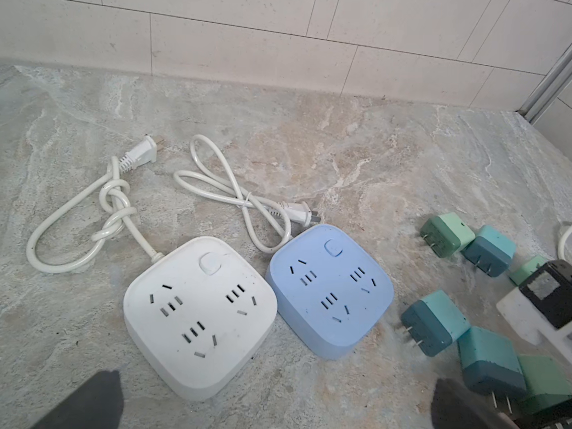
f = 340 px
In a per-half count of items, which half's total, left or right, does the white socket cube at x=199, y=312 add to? left
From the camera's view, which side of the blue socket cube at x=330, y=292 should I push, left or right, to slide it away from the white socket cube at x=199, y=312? left
